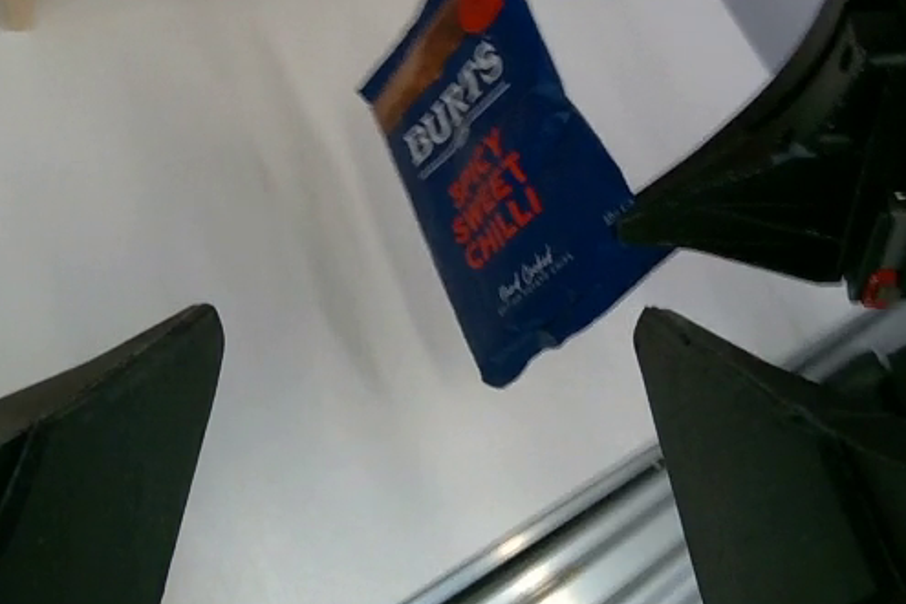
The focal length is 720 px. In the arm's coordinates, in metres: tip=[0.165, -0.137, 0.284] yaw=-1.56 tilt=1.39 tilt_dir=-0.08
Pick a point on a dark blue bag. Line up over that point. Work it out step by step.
Dark blue bag: at (518, 193)
Spot straight below the gripper: (202, 495)
Offset right in the picture ~ 0.093 m
Offset up in the picture ~ 0.117 m
Picture right, in the arm's axes = (cos(yaw), sin(yaw)) = (cos(-1.56), sin(-1.56)) = (0.011, -1.000)
Picture up, in the arm's axes = (-sin(yaw), cos(yaw)) = (1.000, 0.011)
Move = offset right * picture right + offset up * picture up = 0.093 * (0.011, -1.000) + 0.117 * (1.000, 0.011) = (0.118, -0.092) m
Goal = tip + move = (0.165, -0.137) + (0.118, -0.092) = (0.283, -0.229) m
Distance to move = sqrt(0.118**2 + (-0.092)**2) = 0.150 m
Lined up before the move (within 0.02 m)? 0.150 >= 0.02, so no
